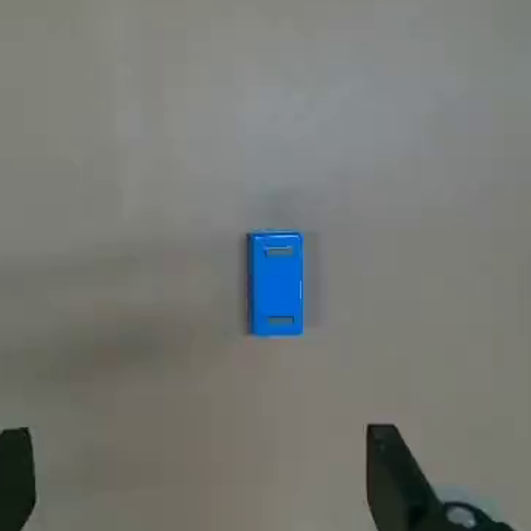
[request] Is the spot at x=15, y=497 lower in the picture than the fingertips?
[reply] yes
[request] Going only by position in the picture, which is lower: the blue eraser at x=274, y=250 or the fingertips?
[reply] the fingertips
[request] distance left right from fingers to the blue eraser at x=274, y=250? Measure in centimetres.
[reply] right by 4.6 centimetres
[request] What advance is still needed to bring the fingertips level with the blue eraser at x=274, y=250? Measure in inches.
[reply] 16.9 inches
